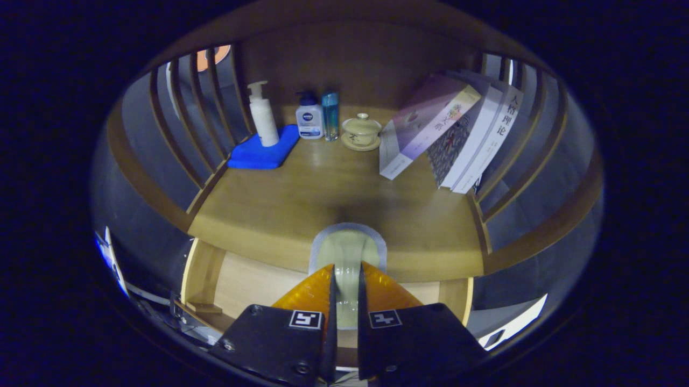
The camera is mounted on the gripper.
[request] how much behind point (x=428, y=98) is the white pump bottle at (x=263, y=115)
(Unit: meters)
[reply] 0.073 metres more distance.
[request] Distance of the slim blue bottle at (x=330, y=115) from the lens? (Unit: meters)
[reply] 0.329 metres, roughly.
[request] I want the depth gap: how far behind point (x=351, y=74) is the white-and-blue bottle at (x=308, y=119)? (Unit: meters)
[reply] 0.072 metres more distance.
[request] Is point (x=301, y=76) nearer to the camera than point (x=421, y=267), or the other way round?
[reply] Looks like point (x=421, y=267).
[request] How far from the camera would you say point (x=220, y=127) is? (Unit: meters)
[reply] Somewhere near 0.270 metres.
